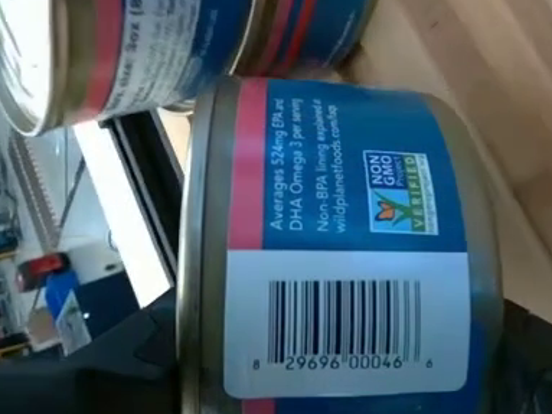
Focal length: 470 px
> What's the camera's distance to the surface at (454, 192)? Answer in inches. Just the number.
2.8
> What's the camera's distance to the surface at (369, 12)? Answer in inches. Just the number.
4.6
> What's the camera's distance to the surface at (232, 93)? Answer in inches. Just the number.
3.1
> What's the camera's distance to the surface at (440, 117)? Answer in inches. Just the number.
3.2
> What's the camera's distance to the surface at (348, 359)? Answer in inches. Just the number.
2.4
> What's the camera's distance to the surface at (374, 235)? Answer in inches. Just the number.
2.6
